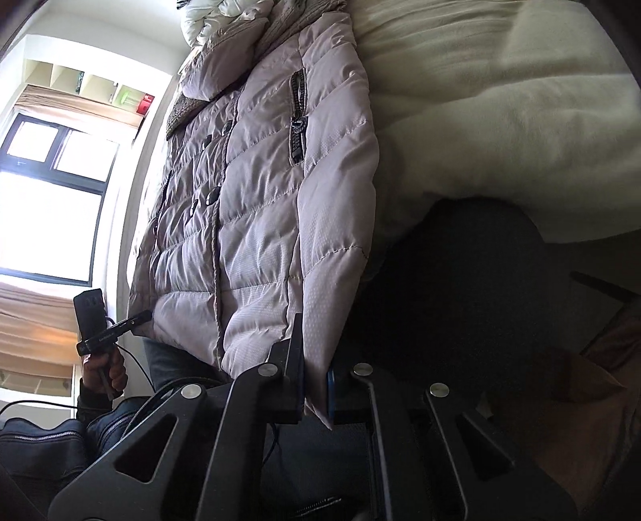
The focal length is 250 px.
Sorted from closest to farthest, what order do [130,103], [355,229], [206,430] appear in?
1. [206,430]
2. [355,229]
3. [130,103]

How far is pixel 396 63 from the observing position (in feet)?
0.438

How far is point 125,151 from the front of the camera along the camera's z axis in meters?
1.829

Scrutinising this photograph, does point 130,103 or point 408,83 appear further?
point 130,103

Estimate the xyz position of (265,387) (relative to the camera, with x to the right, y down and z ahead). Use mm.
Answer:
(-15, 41, 69)

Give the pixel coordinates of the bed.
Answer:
(500, 100)

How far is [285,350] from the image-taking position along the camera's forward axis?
0.295 ft

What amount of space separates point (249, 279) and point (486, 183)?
182 mm

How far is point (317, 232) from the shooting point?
0.345ft

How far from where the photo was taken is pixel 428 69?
0.115 m

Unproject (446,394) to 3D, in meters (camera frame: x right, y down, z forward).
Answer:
(0.042, 0.043, 0.060)

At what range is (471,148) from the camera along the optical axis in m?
0.105

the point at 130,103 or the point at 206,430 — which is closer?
the point at 206,430

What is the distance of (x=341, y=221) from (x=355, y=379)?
0.195ft

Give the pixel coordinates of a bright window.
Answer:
(52,200)

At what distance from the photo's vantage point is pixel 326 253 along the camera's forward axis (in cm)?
9.9

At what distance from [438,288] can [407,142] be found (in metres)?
0.087

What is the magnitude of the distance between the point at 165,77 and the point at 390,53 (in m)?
2.357

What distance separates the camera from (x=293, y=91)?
0.595 ft
